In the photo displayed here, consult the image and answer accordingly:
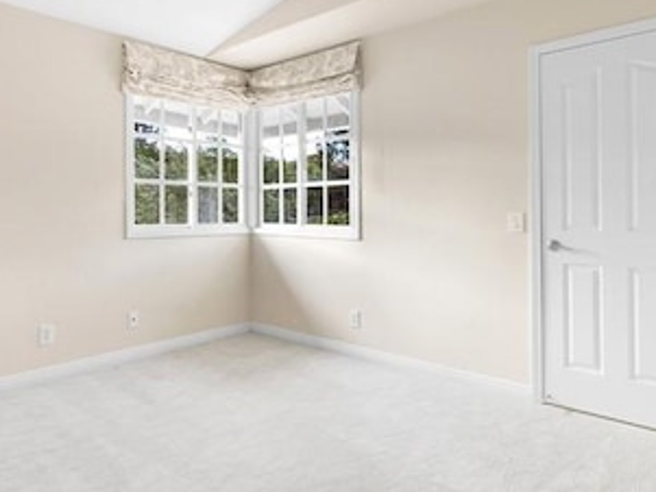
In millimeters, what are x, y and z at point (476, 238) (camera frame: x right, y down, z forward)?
(904, -63, 3611)

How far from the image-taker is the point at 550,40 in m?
3.20

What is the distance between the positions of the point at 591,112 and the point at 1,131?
11.2 feet

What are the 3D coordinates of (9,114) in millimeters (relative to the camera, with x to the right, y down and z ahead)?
(-1987, -828, 3401)

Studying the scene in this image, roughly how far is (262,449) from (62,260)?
1.98 metres

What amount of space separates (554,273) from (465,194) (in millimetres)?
714

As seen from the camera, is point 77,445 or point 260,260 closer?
point 77,445

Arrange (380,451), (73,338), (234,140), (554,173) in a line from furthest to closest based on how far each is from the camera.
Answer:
1. (234,140)
2. (73,338)
3. (554,173)
4. (380,451)

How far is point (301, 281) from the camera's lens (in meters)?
4.66

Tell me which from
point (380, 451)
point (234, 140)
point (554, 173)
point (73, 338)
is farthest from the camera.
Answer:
point (234, 140)

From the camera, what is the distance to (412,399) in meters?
3.42

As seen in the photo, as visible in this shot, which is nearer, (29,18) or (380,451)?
(380,451)

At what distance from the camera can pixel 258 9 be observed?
148 inches

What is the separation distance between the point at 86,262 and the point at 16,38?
1.52 metres

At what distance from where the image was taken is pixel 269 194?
4.95 m

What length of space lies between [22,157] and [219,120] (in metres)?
1.71

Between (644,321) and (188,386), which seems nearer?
(644,321)

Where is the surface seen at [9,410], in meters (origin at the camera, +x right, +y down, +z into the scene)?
(-1.77, 0.90, 3.14)

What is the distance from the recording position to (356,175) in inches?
166

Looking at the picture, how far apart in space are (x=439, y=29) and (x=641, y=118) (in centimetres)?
138

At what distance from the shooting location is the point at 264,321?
16.3 ft

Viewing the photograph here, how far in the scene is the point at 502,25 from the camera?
339 centimetres

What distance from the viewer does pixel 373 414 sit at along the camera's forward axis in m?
3.18
